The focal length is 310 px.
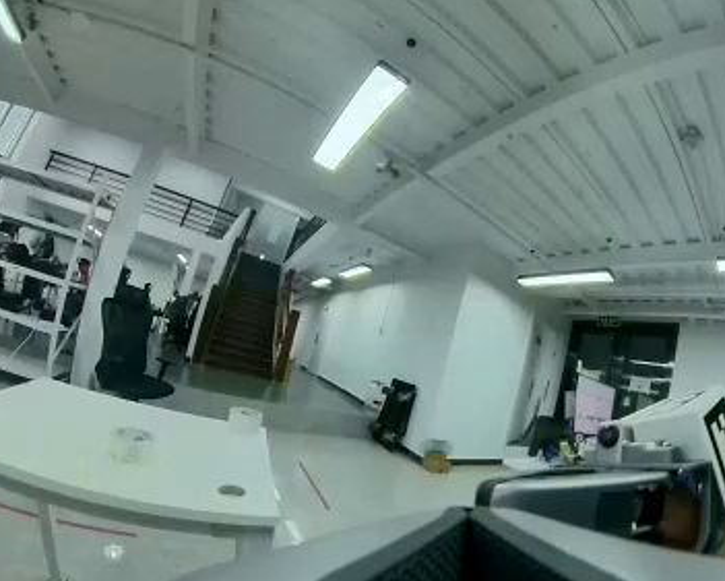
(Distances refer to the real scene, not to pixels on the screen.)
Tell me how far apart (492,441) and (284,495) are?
251.1 centimetres

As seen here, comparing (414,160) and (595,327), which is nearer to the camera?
(414,160)

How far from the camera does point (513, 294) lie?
3.480 m

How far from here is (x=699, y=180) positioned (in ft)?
4.057

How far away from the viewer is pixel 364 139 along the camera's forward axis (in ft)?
8.210

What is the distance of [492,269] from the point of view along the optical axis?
3.388 metres

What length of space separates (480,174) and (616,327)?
305.2cm

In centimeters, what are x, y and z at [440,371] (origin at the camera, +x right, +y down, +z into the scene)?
(79.3, 83.6, 311.2)

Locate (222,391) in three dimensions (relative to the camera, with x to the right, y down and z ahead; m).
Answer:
(-1.543, 1.011, 3.310)

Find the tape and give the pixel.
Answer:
[129, 439]

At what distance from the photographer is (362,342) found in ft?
16.216

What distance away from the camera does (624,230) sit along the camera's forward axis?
2075 millimetres

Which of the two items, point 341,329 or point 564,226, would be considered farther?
point 341,329

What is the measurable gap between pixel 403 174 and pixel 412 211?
60.1 cm

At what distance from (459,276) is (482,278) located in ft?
0.849

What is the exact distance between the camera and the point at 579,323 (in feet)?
12.685

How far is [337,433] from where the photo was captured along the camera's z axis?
3.492m
